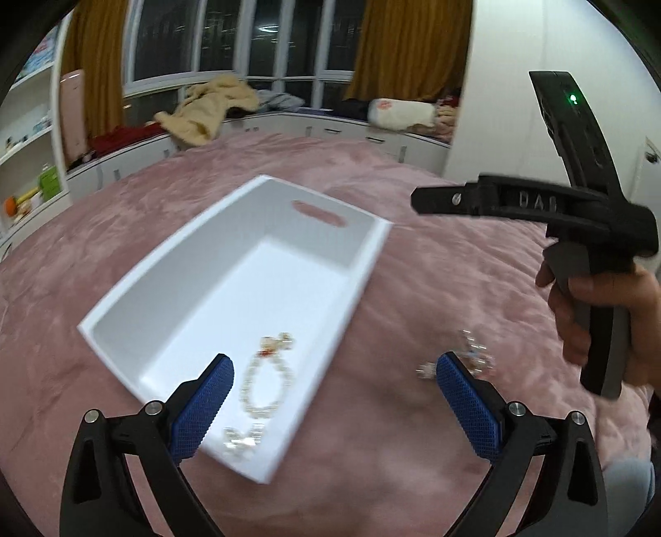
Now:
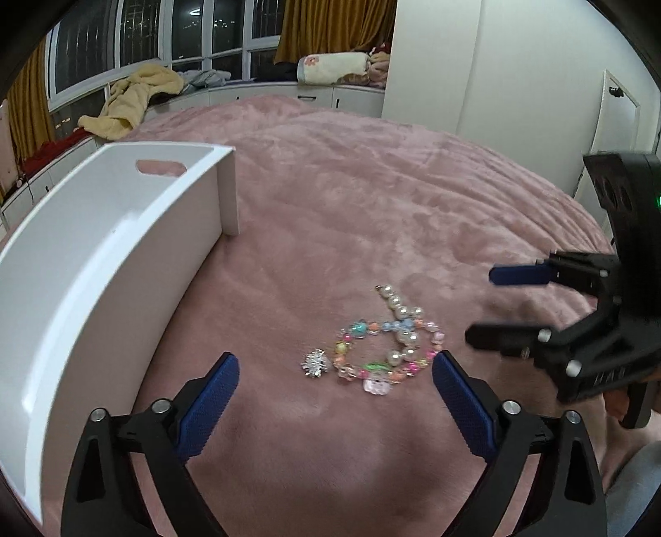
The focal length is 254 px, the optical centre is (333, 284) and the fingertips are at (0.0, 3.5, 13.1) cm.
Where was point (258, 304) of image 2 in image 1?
[393, 331]
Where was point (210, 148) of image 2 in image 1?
[372, 219]
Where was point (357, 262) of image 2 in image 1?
[448, 311]
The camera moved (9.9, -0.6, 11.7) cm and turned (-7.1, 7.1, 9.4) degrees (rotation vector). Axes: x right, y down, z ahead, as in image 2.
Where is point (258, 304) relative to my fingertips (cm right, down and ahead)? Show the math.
Same point in image 1: (393, 331)
Lens distortion: small
With the camera's turn undone = (393, 331) rotated by (7.1, -7.1, -9.4) degrees = (364, 291)
Disparity in x = 364 - 258 = 106 px
Pixels from centre = 364 - 333 = 31 px
Depth = (focal length * move right - pixels from centre * move ahead) / disparity = (254 * 9.9 - 31 * 11.7) / 106 = (2514.6 - 362.7) / 106 = 2151.9 / 106 = 20.3 cm
Right of the camera = (x - centre x) * depth / focal length = (258 - 333) * 20.3 / 254 = -6.0 cm
Down from the camera = (y - centre y) * depth / focal length = (304 - 284) * 20.3 / 254 = 1.6 cm
Offset = (right, down, depth) - fingertips = (-6.0, 1.6, 20.3) - (0.0, 3.5, 13.1) = (-6.0, -1.9, 7.2) cm
If I closed now, would that point be between the fingertips? no
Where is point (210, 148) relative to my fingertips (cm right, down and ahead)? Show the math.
Same point in image 1: (372, 219)
Lens distortion: too large to triangulate
Estimated depth ~ 17.2 cm
Right of the camera ~ -10.3 cm
Down from the camera ~ -11.4 cm
Offset = (right, down, depth) - fingertips = (-10.3, -11.4, 17.2) - (0.0, 3.5, 13.1) = (-10.3, -14.9, 4.1) cm
If I closed now, would that point be between the fingertips? no
